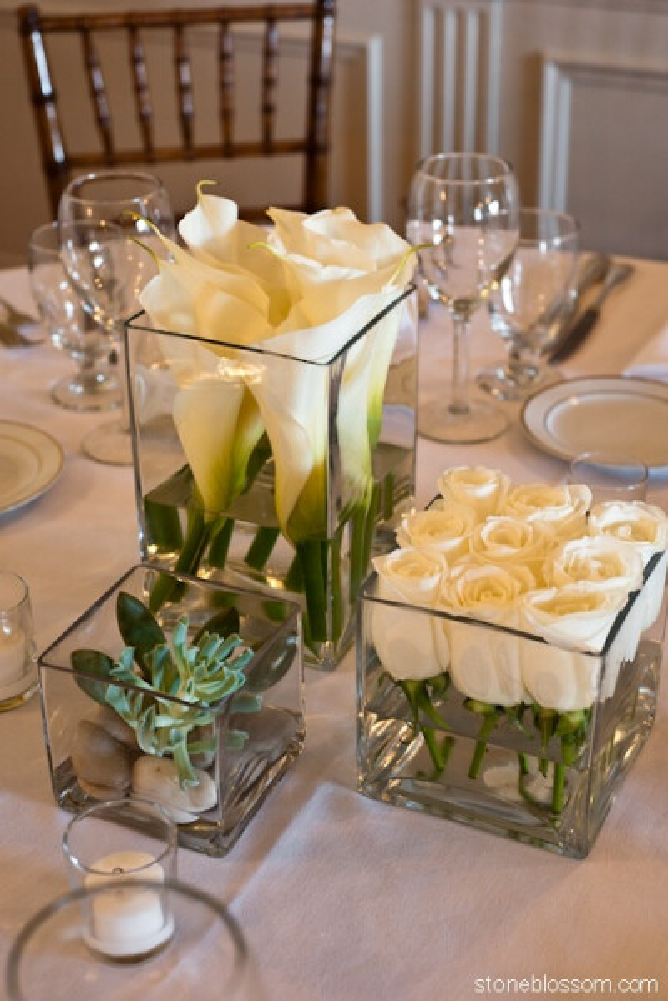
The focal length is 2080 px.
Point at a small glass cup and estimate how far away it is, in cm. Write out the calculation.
Pixel: (129, 865)
Edges: (117, 799), (129, 961)
Apparent span = √((129 - 117)² + (961 - 799)²) = 162 px
Real span ≈ 7.4 cm
Distance = focal length × real span / apparent span = 2080 × 7.4 / 162 = 95.0 cm
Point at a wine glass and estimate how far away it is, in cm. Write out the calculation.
Pixel: (112, 267)
Edges: (109, 461), (116, 171)
Apparent span = √((116 - 109)² + (461 - 171)²) = 290 px
Real span ≈ 20.1 cm
Distance = focal length × real span / apparent span = 2080 × 20.1 / 290 = 144.2 cm
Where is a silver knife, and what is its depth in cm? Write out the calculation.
Pixel: (588, 314)
Edges: (553, 362), (627, 264)
Apparent span = √((627 - 553)² + (362 - 264)²) = 123 px
Real span ≈ 9.5 cm
Distance = focal length × real span / apparent span = 2080 × 9.5 / 123 = 160.7 cm
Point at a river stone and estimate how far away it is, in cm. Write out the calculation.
Pixel: (171, 789)
Edges: (132, 769), (211, 808)
Apparent span = √((211 - 132)² + (808 - 769)²) = 88 px
Real span ≈ 4.4 cm
Distance = focal length × real span / apparent span = 2080 × 4.4 / 88 = 104.0 cm
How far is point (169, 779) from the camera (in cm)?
104.1
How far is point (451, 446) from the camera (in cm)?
143.6
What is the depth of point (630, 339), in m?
1.59
